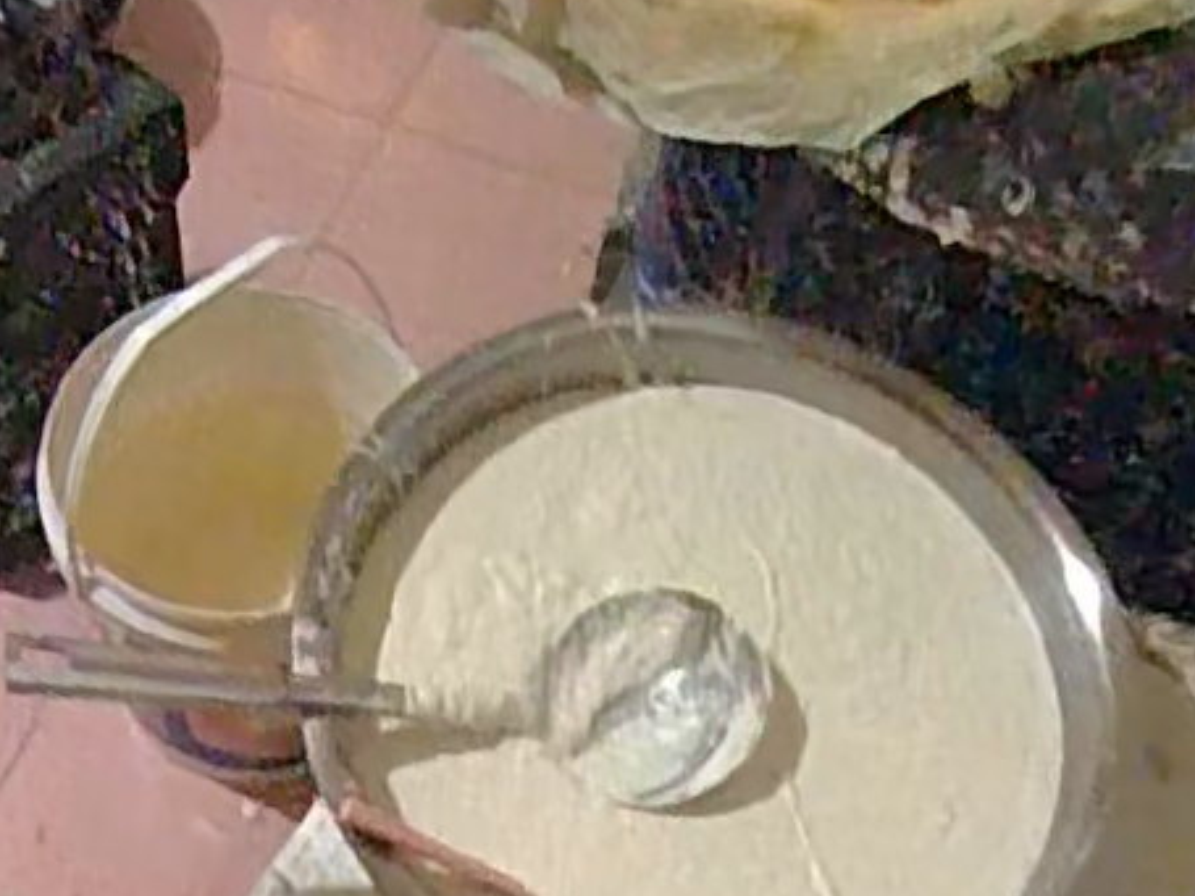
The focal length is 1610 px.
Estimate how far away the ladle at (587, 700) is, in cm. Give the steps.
Endpoints: (8, 691), (751, 635)
Physical span ≈ 35.4 cm
Span in pixels = √((751 − 8)² + (691 − 635)²) = 745 px
Depth = focal length × physical span ÷ span in pixels = 1610 × 35.4 ÷ 745 = 76.5 cm
